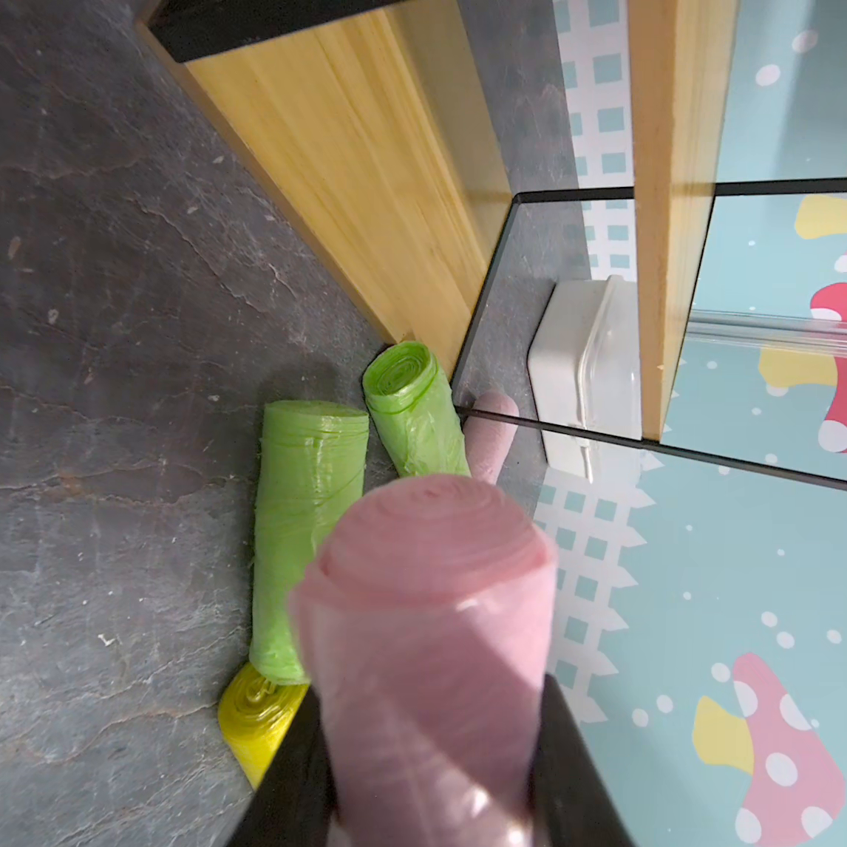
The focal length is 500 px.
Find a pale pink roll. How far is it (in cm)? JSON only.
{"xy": [425, 596], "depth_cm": 6.7}
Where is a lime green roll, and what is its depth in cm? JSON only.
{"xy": [405, 383], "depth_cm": 31.4}
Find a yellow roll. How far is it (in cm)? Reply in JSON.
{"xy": [257, 703], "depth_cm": 25.0}
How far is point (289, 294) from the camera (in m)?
0.258
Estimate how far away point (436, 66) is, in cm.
31.7
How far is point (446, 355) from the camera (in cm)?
39.7
